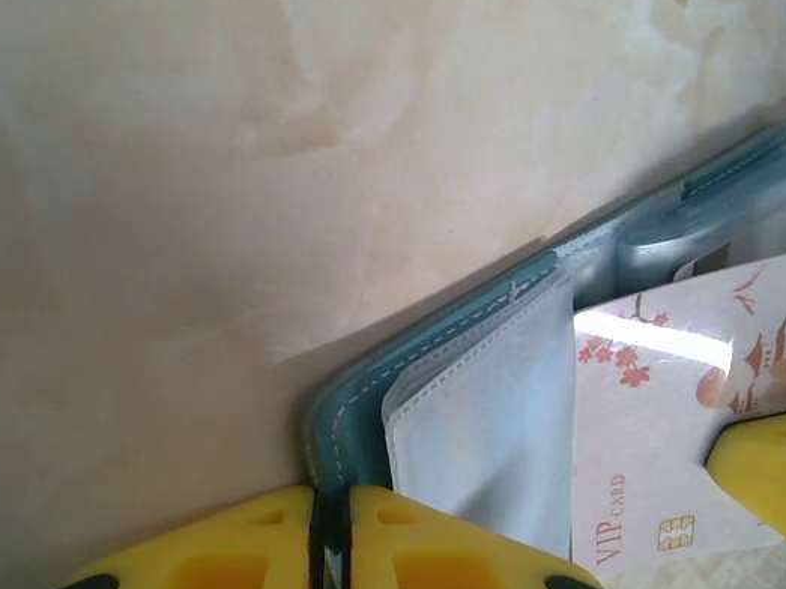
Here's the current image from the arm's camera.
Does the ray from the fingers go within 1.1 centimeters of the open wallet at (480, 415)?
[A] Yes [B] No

[B]

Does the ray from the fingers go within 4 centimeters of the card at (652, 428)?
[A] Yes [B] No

[B]

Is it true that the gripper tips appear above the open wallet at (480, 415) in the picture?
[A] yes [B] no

[B]

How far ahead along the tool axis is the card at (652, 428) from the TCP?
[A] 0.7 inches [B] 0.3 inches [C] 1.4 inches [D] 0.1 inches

[C]

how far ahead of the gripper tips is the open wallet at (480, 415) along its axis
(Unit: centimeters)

1.2 centimeters

